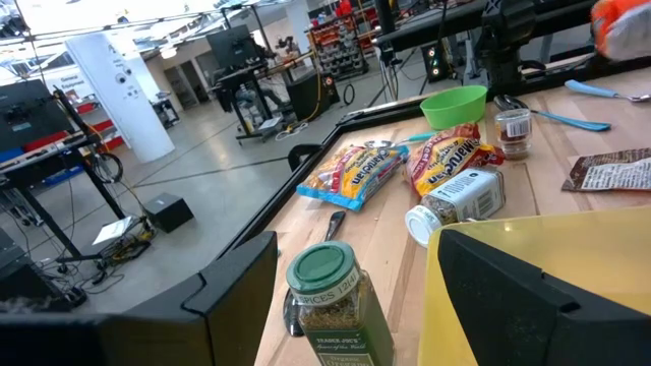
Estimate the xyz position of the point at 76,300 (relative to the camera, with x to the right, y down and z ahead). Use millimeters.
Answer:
(-1898, 862, 2457)

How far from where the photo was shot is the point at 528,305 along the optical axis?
6.5 centimetres

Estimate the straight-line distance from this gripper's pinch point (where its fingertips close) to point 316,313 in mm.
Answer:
115

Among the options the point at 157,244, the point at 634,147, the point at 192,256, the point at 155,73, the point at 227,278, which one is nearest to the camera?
the point at 227,278

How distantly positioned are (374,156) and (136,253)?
119.29 inches

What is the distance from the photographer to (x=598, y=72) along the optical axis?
1.890ft

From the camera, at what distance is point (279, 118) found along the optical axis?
5.037 meters

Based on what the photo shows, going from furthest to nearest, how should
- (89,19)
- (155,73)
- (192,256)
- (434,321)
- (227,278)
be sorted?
(155,73), (89,19), (192,256), (434,321), (227,278)

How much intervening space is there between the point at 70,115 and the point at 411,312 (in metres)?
3.424

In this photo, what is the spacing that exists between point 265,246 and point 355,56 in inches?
219.03

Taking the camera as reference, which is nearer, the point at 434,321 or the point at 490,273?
the point at 490,273

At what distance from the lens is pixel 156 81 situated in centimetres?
563.3

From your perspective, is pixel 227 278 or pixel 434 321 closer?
pixel 227 278

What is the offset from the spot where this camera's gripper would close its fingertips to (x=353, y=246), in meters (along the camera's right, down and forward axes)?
(0.020, 0.052, 0.281)

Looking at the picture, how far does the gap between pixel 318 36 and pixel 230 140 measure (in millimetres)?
2138

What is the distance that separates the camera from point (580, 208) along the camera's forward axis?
1.037ft

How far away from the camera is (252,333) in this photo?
3.30 inches

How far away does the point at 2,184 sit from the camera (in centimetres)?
245.7

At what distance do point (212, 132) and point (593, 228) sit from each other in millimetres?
5974

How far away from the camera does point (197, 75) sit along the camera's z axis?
5.809 metres

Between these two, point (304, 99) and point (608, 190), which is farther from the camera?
point (304, 99)

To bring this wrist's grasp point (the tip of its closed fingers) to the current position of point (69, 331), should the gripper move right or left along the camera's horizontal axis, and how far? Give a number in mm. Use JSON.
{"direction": "left", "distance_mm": 39}

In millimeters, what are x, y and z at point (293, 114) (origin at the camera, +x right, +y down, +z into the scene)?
(-537, -1102, 5057)

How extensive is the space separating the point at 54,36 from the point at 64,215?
8.379 feet

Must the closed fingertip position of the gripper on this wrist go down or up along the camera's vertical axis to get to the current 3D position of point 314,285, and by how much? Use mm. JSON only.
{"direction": "down", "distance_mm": 41}

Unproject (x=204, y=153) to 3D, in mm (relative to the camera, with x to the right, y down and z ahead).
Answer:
(-1943, -523, 5175)

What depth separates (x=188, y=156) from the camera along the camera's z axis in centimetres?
524.9
